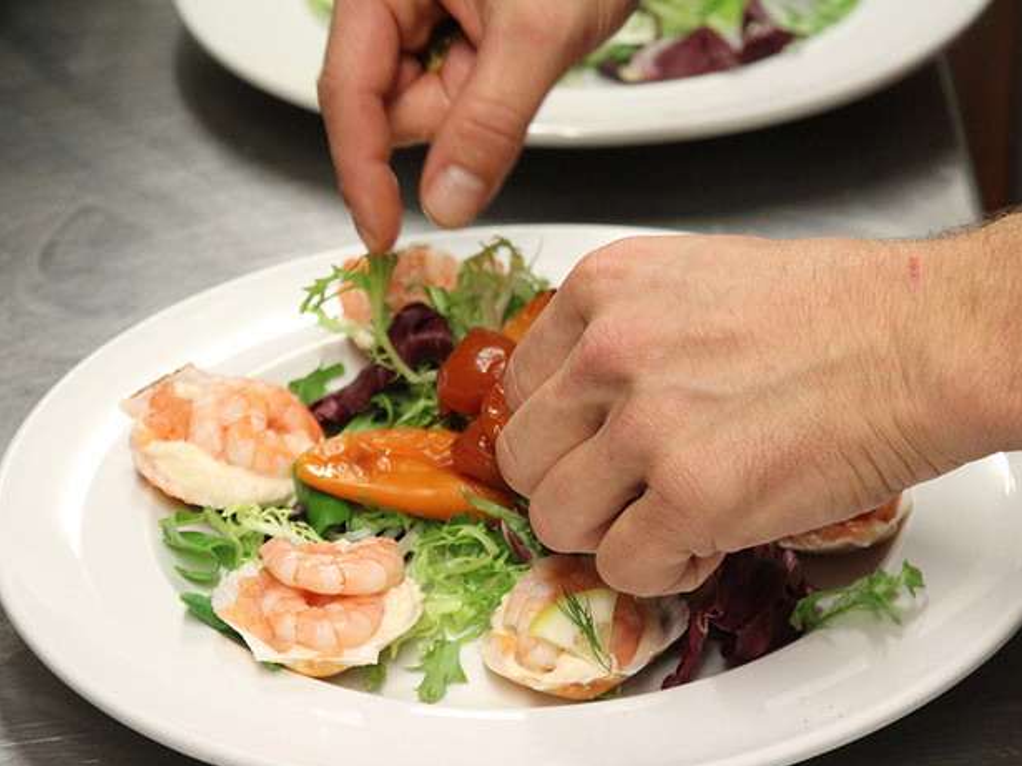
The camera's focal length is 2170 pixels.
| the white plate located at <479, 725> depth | 59.7 cm |
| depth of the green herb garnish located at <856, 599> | 62.1 cm |
